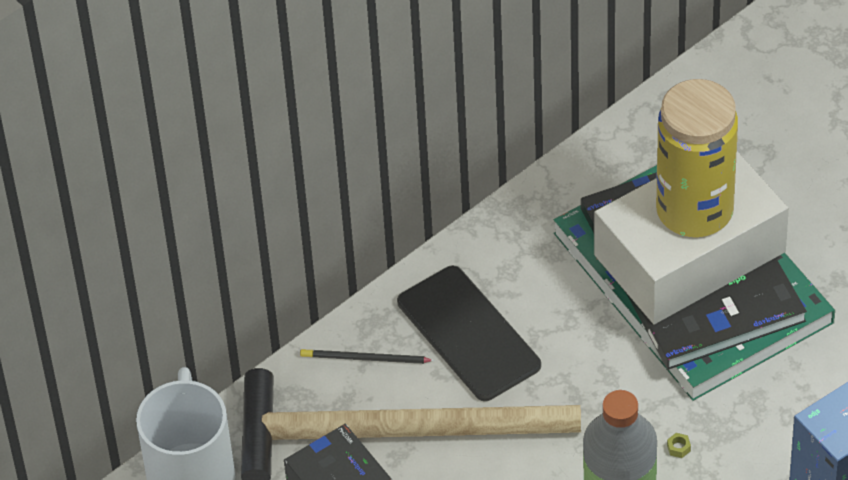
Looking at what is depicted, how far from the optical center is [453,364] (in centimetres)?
327.3

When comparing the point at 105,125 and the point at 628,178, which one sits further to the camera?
the point at 628,178

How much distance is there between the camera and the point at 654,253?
3.219 metres

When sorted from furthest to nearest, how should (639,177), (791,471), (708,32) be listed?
1. (708,32)
2. (639,177)
3. (791,471)

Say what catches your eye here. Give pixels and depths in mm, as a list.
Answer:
- nut [678,439]: 3216 mm
- jar [696,158]: 3131 mm

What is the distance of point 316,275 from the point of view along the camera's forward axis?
11.742 feet

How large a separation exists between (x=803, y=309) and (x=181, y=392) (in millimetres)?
568

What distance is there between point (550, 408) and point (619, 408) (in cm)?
19.6

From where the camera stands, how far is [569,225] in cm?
334.7

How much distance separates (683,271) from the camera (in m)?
3.218

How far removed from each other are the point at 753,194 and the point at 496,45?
0.403 metres

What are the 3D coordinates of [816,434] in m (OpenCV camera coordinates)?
(0.314, 0.156, 2.879)

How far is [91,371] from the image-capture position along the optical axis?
3397 mm

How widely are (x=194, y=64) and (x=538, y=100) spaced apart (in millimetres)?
568

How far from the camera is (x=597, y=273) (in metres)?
3.318

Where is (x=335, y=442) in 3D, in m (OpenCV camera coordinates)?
(-0.075, 0.171, 3.036)

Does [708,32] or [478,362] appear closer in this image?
[478,362]

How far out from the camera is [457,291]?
3323 millimetres
